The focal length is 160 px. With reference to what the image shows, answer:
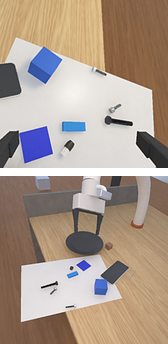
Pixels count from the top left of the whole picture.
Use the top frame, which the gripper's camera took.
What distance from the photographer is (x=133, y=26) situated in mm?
2040

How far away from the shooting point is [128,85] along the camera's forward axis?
0.466 metres

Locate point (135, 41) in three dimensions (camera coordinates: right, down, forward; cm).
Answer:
(60.5, -50.6, 194.9)

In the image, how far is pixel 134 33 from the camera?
2003mm

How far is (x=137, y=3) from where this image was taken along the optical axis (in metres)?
2.282

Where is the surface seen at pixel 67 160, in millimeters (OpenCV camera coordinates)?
(-34, 155, 318)

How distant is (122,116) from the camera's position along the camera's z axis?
0.419m

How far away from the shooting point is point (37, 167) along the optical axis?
289mm

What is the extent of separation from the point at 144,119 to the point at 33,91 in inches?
12.01

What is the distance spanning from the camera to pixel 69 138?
0.336m

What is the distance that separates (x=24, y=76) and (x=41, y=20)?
0.556 feet

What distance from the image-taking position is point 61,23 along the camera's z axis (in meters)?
0.440

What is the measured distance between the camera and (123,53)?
178.1cm

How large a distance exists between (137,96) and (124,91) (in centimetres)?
4.6

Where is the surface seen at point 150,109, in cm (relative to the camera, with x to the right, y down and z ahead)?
(19.0, 7.2, 47.2)
